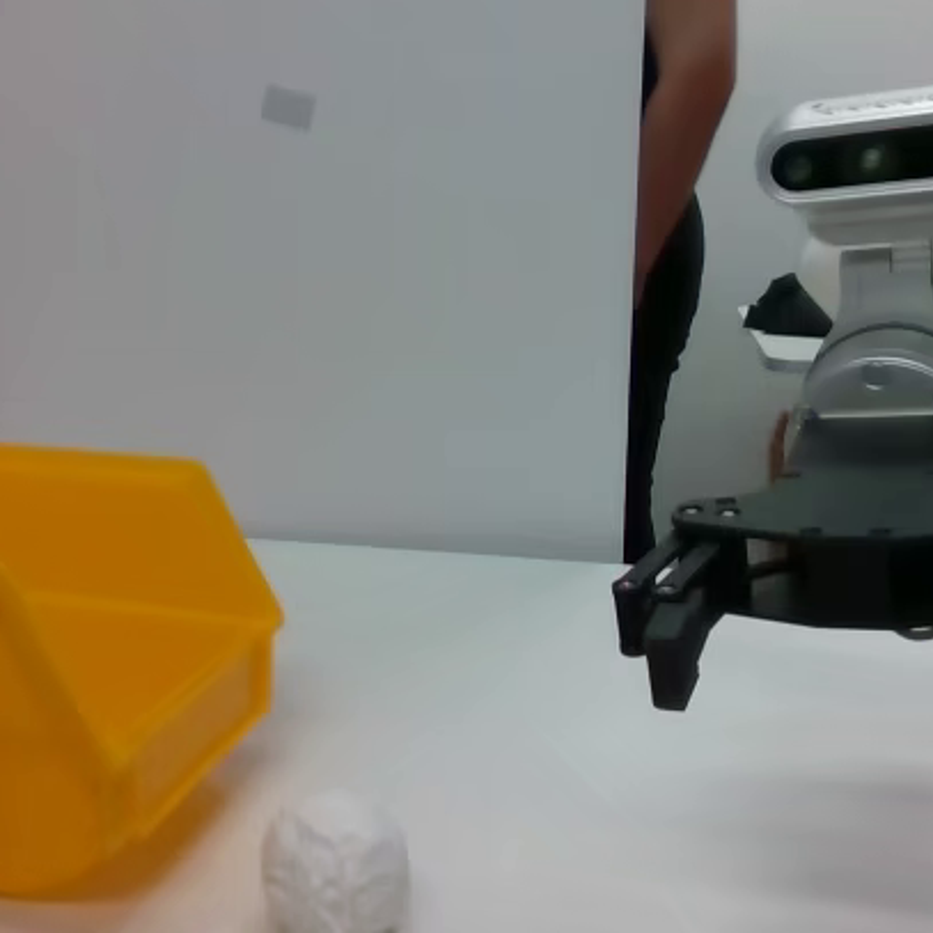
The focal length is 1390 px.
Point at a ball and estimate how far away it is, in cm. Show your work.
Location: (333, 858)
Edge pixels: (262, 861), (406, 861)
Apparent span = 406 - 262 = 144 px
Actual span ≈ 4.5 cm
Distance = focal length × actual span / apparent span = 1390 × 4.5 / 144 = 43.4 cm
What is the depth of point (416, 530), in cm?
87.0
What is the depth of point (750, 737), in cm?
59.9
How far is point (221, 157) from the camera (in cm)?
84.2
